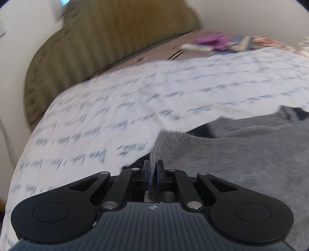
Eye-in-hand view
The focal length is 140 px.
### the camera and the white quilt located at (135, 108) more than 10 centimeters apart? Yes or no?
yes

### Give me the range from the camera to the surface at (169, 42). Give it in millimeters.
1052 millimeters

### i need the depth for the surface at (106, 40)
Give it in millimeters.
667 millimeters

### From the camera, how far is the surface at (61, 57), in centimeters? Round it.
52 centimeters

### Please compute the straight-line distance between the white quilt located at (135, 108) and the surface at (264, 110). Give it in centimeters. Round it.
27 centimeters

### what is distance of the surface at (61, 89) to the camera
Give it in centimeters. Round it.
57 centimeters

